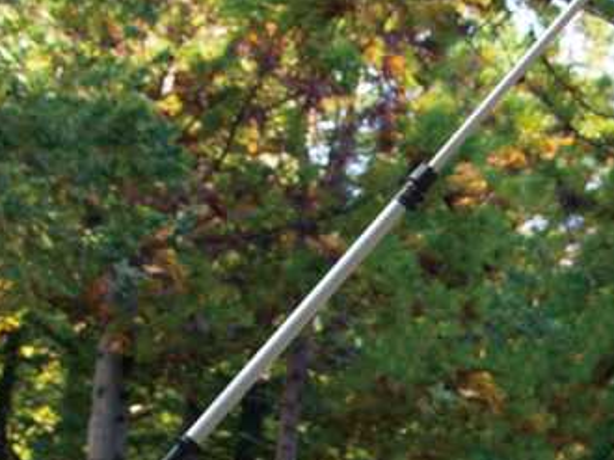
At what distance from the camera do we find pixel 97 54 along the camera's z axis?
700 inches

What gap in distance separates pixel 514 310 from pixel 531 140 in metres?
4.02

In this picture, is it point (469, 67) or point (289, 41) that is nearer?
point (289, 41)

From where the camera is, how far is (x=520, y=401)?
20236 millimetres

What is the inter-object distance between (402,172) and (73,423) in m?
7.16

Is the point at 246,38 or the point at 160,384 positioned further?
the point at 160,384

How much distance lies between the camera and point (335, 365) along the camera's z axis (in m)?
20.1

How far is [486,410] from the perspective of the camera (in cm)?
2032

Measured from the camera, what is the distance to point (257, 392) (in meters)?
21.1

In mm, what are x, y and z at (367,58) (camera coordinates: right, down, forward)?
(680, -1925, 17836)

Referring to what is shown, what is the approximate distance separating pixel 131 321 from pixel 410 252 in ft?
10.8

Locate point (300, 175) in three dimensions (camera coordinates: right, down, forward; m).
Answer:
(-0.07, -0.62, 18.37)

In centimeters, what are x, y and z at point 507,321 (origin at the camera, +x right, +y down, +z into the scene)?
(227, 103, 1804)

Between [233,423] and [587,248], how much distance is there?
5493 mm

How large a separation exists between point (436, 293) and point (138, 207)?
405 cm

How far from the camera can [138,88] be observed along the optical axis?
1720 cm

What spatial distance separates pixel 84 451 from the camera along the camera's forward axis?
22462 mm

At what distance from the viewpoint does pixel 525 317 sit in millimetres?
17979

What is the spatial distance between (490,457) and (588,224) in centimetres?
366

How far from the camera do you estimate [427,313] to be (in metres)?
18.3
